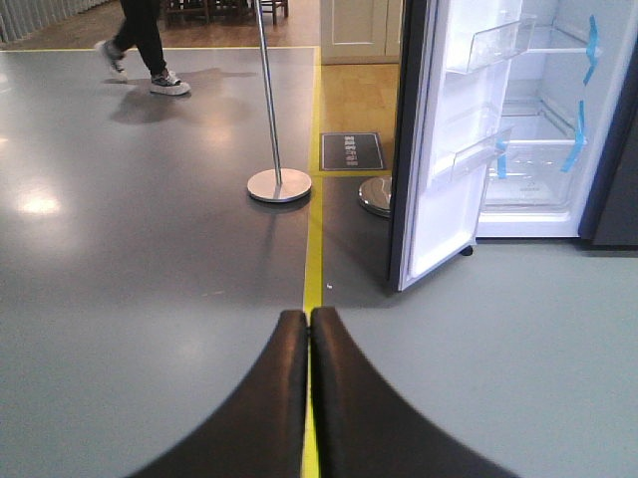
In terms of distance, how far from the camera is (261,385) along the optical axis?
0.083 m

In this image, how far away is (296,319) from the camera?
0.355 feet

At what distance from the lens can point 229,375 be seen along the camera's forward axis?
1250 mm

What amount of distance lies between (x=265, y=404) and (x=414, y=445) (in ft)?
0.077

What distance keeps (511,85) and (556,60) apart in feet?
0.555

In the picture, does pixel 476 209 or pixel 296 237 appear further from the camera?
pixel 296 237

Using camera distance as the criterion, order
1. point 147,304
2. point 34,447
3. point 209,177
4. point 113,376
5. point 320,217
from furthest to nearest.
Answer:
point 209,177, point 320,217, point 147,304, point 113,376, point 34,447

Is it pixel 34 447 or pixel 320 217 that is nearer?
pixel 34 447

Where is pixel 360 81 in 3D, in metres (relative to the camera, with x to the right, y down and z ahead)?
(0.369, -0.950, 3.421)

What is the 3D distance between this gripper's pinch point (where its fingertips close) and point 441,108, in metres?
1.136

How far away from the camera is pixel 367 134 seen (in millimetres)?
2593

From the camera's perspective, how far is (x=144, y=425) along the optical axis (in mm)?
1140

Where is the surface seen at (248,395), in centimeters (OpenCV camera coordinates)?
(-1.0, 2.9, 8.1)

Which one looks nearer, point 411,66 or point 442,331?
point 411,66

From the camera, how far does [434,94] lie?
111.0 cm

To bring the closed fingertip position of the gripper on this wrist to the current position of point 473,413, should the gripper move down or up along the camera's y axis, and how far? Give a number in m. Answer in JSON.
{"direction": "down", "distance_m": 0.416}

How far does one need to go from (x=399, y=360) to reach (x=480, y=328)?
0.862ft

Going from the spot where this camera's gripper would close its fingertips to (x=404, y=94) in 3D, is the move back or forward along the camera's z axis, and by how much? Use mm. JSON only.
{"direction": "forward", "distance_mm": 1035}

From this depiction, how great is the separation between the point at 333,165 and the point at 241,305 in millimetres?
997

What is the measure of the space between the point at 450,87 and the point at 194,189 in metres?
1.284

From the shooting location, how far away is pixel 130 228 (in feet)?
6.173

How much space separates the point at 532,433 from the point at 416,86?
80.7cm

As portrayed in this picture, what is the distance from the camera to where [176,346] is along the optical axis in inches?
53.08

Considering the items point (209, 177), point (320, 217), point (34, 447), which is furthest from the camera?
point (209, 177)

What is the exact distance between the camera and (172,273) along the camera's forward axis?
5.330 ft

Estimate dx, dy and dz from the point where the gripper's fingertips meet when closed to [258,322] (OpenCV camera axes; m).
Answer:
(-0.139, 0.268, 1.293)

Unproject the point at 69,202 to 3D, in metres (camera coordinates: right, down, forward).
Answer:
(-0.993, -0.065, 2.078)
